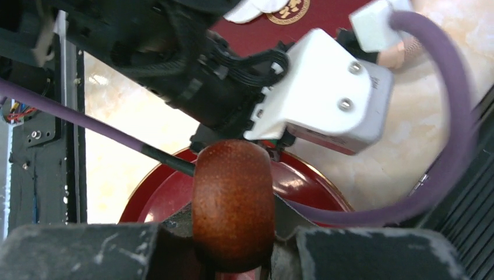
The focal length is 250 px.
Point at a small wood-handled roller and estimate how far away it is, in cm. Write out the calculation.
Pixel: (232, 195)
Endpoints: (192, 207), (273, 205)
Apparent size = sqrt((273 - 192)^2 + (207 - 205)^2) = 81 px
True size ≈ 2.2 cm
Distance = focal length * true size / apparent size = 250 * 2.2 / 81 = 6.8 cm
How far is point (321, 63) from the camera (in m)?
0.11
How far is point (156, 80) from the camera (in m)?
0.15
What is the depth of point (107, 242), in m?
0.03
